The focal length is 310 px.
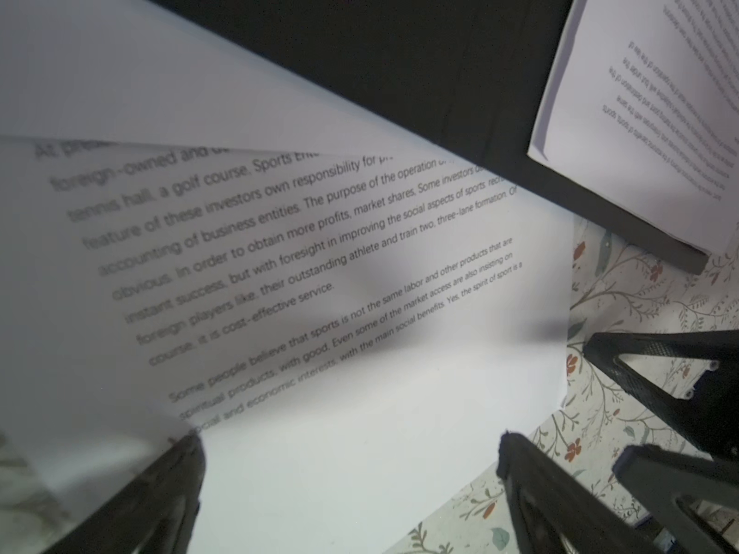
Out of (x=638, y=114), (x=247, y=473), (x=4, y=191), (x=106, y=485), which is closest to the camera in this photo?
(x=4, y=191)

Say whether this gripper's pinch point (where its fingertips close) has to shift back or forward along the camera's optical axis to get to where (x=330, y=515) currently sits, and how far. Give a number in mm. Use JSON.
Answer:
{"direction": "forward", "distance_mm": 34}

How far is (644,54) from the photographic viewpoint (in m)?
0.139

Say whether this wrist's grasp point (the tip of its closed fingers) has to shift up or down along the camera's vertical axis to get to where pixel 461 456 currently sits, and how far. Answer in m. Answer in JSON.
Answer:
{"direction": "down", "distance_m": 0.036}

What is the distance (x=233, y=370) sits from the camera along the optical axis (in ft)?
0.303

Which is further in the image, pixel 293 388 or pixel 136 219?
pixel 293 388

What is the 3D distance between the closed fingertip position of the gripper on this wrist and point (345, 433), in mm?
27

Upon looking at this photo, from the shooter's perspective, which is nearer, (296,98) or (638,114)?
(296,98)

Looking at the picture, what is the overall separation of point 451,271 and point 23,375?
0.127 metres

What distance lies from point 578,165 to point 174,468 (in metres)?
0.177

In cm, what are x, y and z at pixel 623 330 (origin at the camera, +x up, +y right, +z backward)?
(-3.2, 16.4, -20.8)

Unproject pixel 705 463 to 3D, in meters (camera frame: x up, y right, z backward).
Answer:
(-0.058, 0.111, -0.109)

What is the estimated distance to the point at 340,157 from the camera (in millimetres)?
90

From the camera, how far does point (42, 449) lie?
0.244 feet

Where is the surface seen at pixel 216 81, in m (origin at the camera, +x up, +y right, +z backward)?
(0.043, -0.036, -0.071)

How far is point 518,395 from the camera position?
0.170 m

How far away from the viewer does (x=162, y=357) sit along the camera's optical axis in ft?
0.269

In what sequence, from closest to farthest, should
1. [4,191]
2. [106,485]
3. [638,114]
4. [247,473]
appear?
[4,191] < [106,485] < [247,473] < [638,114]

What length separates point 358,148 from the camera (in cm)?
9.1

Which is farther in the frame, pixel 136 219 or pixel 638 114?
pixel 638 114

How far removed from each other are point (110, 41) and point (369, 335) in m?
0.099

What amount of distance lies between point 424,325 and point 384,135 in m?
0.068

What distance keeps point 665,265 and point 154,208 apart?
280mm

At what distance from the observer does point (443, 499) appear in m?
0.163

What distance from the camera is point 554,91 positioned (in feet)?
0.393

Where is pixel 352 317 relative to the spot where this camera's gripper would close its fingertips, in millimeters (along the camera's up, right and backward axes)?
(37, -1, -13)

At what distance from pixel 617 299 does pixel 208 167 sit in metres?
0.225
